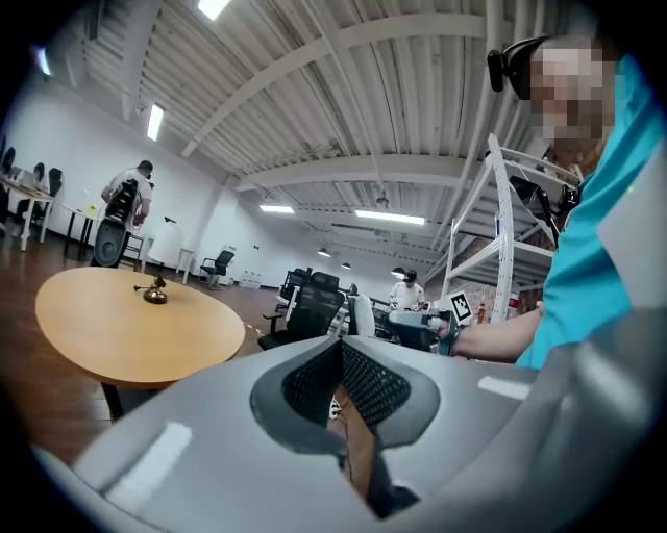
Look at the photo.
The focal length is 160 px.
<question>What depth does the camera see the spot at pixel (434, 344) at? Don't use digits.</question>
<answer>two hundred seventy-nine millimetres</answer>
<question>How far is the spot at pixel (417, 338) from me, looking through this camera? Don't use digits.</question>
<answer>two hundred seventy-eight millimetres</answer>
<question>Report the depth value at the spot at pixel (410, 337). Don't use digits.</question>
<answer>two hundred eighty-four millimetres</answer>
